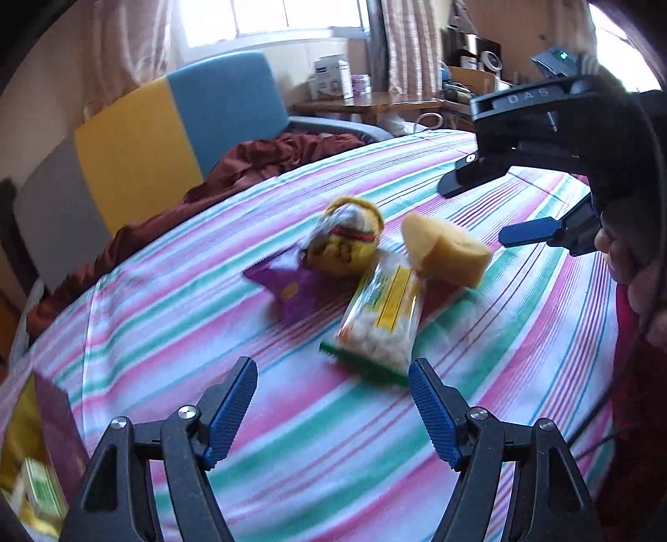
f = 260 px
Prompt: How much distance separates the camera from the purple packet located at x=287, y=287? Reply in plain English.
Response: In camera coordinates, the purple packet located at x=287, y=287 has a depth of 18.1cm.

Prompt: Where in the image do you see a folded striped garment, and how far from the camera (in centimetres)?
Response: I don't see a folded striped garment.

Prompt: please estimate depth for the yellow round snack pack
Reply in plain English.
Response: The camera is separated from the yellow round snack pack by 18.4cm.

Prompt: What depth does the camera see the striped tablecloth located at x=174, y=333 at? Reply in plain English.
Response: The striped tablecloth located at x=174, y=333 lies at roughly 19.5cm from the camera.

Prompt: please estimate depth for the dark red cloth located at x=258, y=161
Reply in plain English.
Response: The dark red cloth located at x=258, y=161 has a depth from the camera of 50.9cm.

